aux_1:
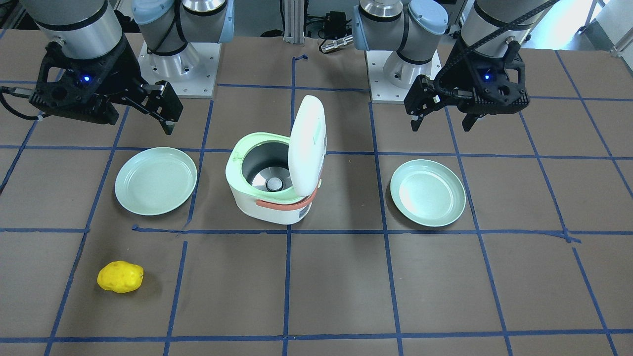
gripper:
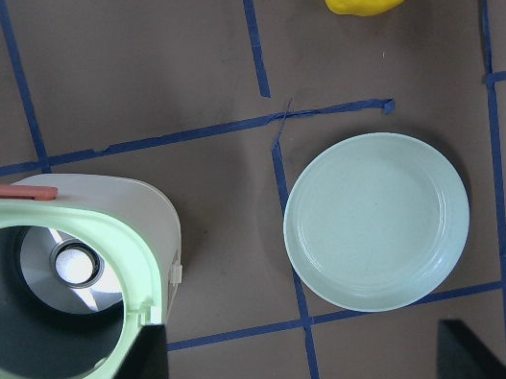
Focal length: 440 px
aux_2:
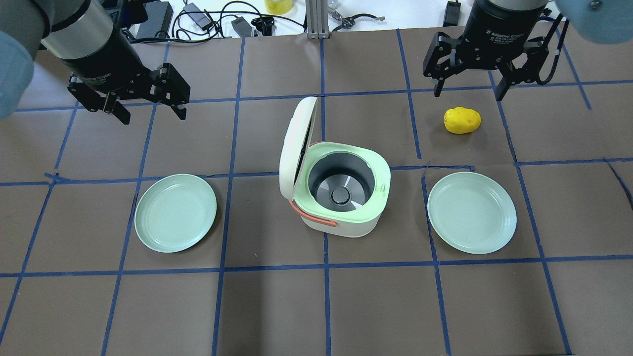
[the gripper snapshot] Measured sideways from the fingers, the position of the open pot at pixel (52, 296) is 0.227 metres left.
